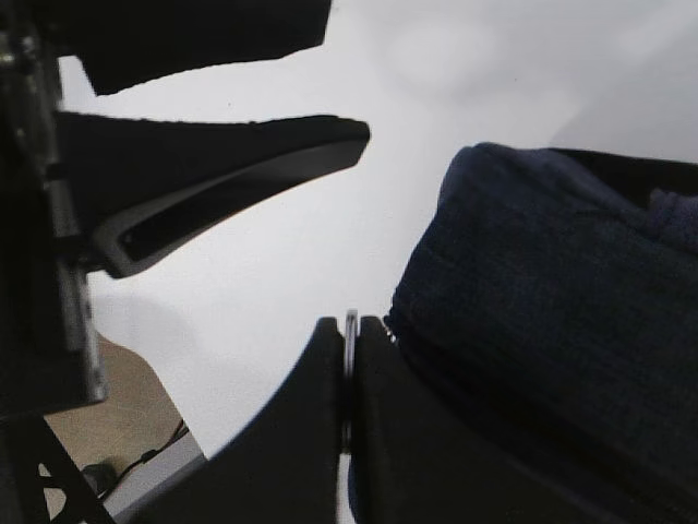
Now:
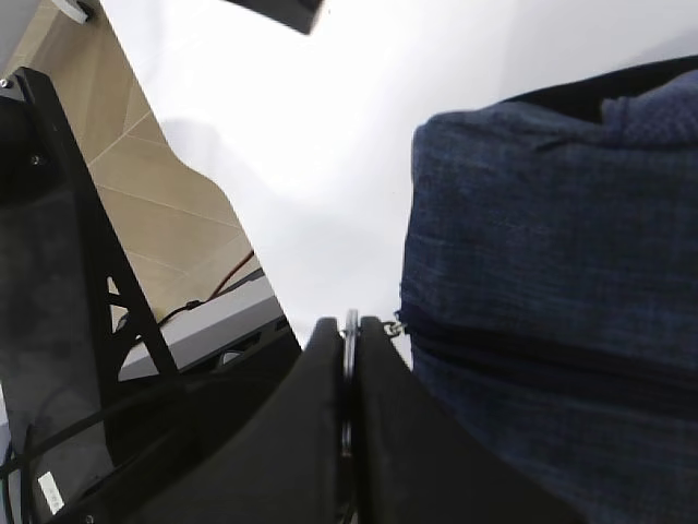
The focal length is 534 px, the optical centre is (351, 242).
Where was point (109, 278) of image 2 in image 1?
[40, 464]
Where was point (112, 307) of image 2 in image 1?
[46, 490]
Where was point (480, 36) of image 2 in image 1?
[366, 192]
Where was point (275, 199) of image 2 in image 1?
[199, 362]
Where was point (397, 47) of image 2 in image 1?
[296, 207]
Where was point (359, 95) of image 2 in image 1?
[267, 253]
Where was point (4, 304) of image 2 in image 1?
out of view
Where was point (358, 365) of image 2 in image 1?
on the gripper
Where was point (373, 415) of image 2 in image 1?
on the gripper
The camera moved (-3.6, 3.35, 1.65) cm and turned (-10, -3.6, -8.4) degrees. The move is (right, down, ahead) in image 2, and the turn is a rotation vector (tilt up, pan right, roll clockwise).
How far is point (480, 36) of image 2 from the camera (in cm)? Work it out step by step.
Match in image 1: (366, 192)
Lens distortion: small
Without the rotation = (366, 192) rotated by (10, 3.6, 8.4) degrees = (415, 101)
Disparity in x = 415 - 480 = -65 px
Pixels from centre = 415 - 351 = 64 px
Depth = (focal length * move right - pixels from centre * move ahead) / disparity = (534 * (-3.6) - 64 * 1.65) / (-65) = (-1922.4 - 105.6) / (-65) = -2028 / (-65) = 31.2 cm
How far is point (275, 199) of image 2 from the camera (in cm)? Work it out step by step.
Match in image 1: (199, 362)
Lens distortion: small
Without the rotation = (199, 362) rotated by (10, 3.6, 8.4) degrees = (229, 246)
Disparity in y = 246 - 199 = 47 px
Pixels from centre = 246 - 242 = 4 px
Depth = (focal length * move down - pixels from centre * move ahead) / disparity = (534 * 3.35 - 4 * 1.65) / 47 = (1788.9 - 6.6) / 47 = 1782.3 / 47 = 37.9 cm
